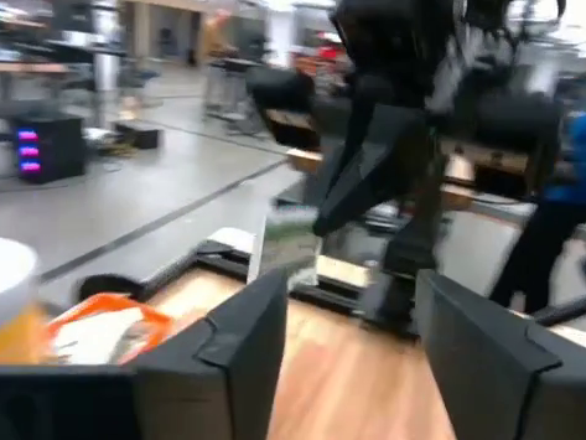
Query: From where the camera is, is the pale green packet at column 289, row 239 the more distant one compared to the spot at column 314, row 125? Return a boolean.
Result: False
Query: Which is closest to the camera between the spot at column 459, row 262 and the spot at column 314, row 331?
Result: The spot at column 314, row 331
Query: Can you measure the pale green packet at column 289, row 239 to the spot at column 314, row 331? Report lengths in feet.
Result: 1.5 ft
Query: Determine the distance from the spot at column 314, row 125 to the spot at column 195, row 159. Report lengths in feet.
Result: 15.6 ft
